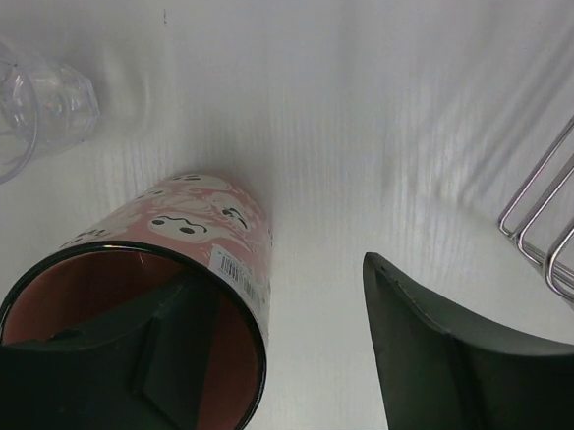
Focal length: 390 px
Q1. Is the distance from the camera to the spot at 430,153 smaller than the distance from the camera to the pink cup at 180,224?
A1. no

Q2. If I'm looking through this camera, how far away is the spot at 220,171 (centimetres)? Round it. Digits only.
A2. 22

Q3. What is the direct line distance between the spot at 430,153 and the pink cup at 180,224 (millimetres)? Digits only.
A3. 153

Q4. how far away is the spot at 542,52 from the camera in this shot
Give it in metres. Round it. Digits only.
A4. 0.21

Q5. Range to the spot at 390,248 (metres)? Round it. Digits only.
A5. 0.24

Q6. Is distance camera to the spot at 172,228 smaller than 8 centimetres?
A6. no

